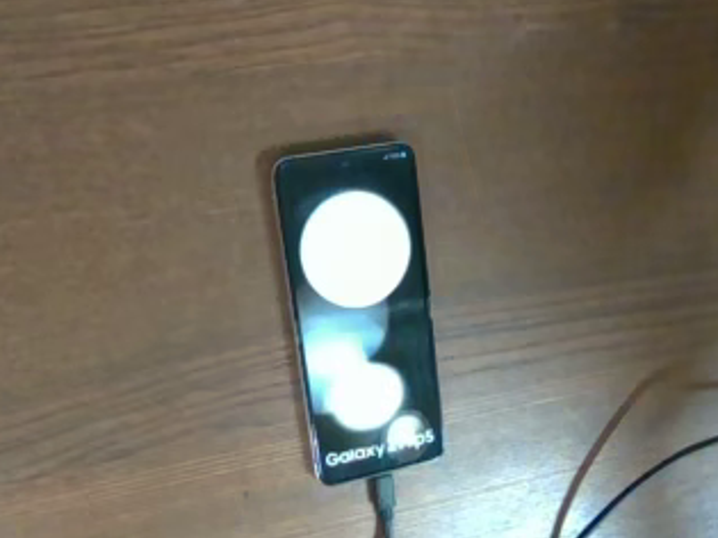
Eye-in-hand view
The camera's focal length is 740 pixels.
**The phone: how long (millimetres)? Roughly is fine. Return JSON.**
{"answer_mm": 163}

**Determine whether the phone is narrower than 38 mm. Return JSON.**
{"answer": false}

